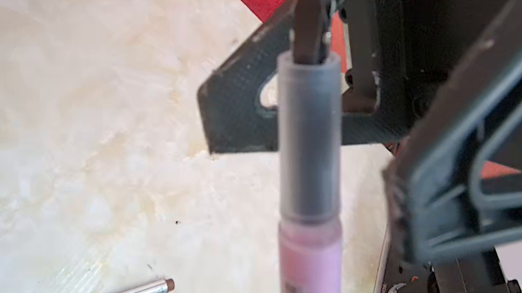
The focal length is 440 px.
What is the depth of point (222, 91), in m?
0.098
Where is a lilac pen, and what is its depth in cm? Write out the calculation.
Pixel: (308, 288)
Edge pixels: (279, 244), (342, 244)
Size in the image = 342 - 279 = 63 px
Actual size ≈ 1.1 cm
Distance from the camera = focal length * actual size / size in the image = 440 * 1.1 / 63 = 7.7 cm
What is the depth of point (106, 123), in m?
0.403
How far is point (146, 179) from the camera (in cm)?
39.9
